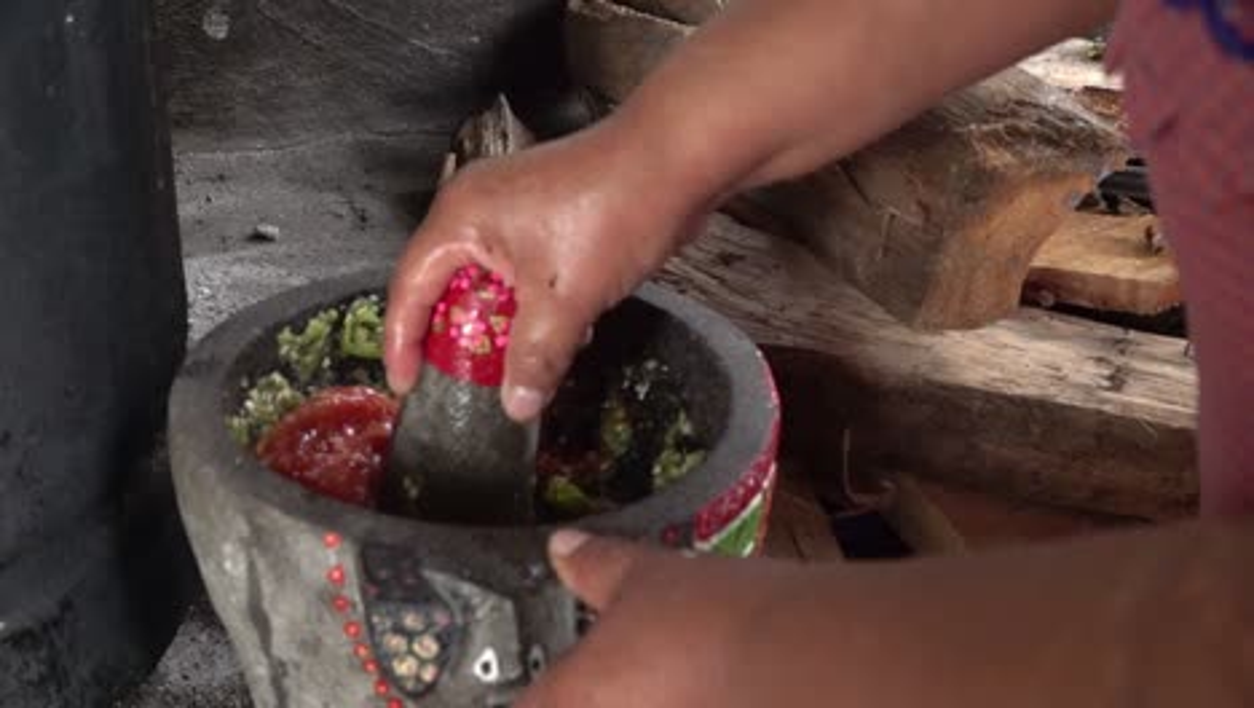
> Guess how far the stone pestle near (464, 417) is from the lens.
roughly 122.8 cm
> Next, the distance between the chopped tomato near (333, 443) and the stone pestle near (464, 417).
roughly 11.0 cm
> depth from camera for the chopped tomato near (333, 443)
roughly 131.1 cm
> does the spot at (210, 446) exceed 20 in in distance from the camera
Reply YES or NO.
YES
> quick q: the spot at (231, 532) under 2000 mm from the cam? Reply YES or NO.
YES
